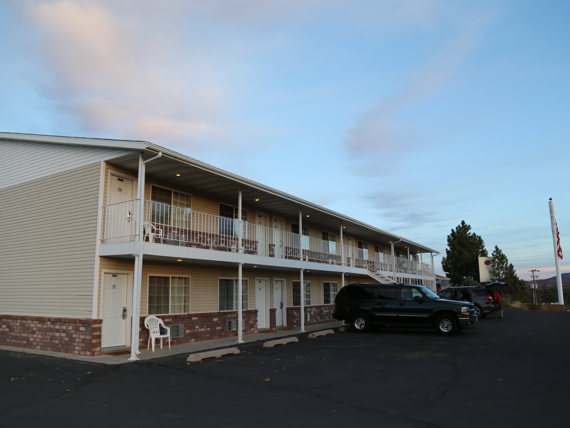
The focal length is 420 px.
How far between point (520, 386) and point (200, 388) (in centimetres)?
572

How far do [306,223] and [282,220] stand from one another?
2.13 meters

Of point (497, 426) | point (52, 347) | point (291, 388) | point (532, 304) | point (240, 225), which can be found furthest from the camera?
point (532, 304)

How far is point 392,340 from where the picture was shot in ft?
45.6

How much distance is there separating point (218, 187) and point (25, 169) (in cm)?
673

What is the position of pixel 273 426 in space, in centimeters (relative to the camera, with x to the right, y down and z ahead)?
(-15, 281, 557)

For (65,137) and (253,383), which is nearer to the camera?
(253,383)

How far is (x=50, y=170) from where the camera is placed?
13887 millimetres

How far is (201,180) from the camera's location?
1424 cm

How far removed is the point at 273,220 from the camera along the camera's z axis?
20.2 meters

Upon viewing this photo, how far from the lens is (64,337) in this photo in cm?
1186

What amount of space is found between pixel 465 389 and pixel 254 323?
11.1 meters

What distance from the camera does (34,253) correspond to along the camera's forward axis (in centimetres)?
1367

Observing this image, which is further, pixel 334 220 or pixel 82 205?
pixel 334 220

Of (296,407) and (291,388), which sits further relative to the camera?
(291,388)

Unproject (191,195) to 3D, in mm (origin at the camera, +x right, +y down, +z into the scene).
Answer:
(-3396, -682, 15218)

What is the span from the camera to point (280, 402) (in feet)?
22.0

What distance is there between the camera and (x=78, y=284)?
12063 millimetres

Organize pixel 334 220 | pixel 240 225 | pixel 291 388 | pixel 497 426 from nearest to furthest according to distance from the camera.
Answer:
pixel 497 426, pixel 291 388, pixel 240 225, pixel 334 220

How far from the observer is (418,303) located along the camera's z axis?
15199 mm

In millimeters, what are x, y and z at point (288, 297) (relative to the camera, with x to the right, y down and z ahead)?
(193, 4079, 20609)

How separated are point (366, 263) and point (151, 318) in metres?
17.6

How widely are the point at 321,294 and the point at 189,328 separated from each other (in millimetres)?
10570
